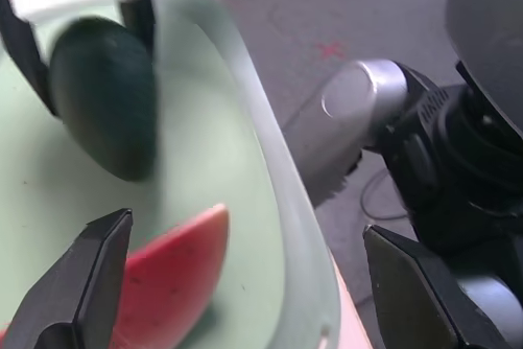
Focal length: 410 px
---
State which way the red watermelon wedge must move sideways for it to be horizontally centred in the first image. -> Right.
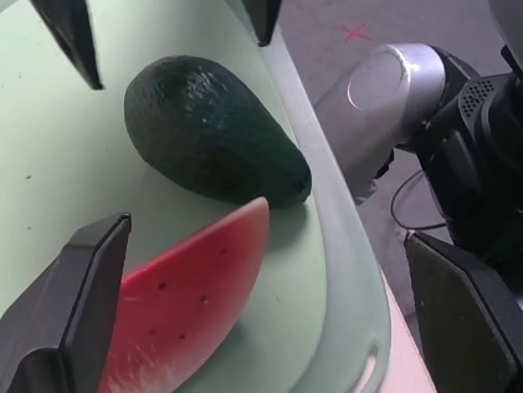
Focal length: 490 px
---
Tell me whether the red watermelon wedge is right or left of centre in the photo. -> Left.
